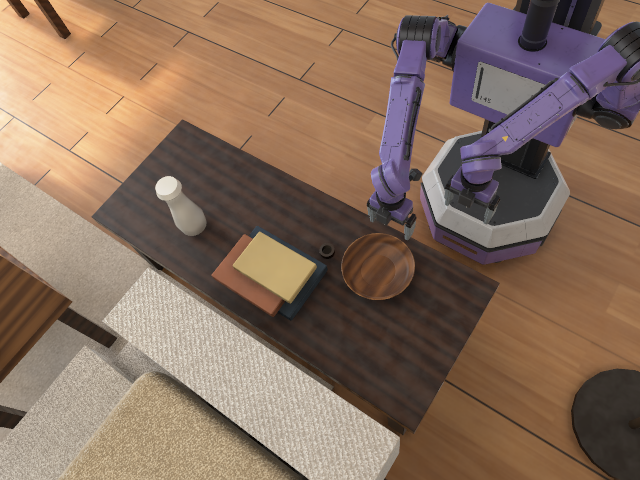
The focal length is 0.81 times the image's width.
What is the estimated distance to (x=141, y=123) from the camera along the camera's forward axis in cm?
257.0

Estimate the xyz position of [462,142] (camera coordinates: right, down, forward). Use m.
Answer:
(0.541, -0.370, 1.972)

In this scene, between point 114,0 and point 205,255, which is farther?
point 114,0

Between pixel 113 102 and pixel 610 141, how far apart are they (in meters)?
2.35

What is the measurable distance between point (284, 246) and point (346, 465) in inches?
26.74

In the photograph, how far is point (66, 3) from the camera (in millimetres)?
3092

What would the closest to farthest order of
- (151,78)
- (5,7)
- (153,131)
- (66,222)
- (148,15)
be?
(66,222)
(153,131)
(151,78)
(148,15)
(5,7)

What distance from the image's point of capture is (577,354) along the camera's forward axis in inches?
71.12

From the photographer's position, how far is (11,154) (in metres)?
2.59

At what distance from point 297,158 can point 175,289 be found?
114.2cm

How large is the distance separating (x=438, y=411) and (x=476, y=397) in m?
0.14

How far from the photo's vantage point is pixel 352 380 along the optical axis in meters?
1.46

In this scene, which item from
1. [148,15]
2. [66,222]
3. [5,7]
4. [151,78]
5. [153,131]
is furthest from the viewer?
[5,7]

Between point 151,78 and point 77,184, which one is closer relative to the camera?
point 77,184

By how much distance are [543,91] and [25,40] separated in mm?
3015

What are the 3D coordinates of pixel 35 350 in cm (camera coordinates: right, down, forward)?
(-112.9, 43.8, 206.2)

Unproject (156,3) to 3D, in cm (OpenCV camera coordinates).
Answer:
(-93.9, -135.8, 298.3)

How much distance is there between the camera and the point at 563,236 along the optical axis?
2012mm

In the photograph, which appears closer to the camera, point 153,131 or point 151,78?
point 153,131

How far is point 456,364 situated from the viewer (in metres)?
1.84

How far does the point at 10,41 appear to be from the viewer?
3.00 m

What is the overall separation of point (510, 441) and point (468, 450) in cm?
14.1

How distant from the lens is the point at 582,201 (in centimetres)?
207.0
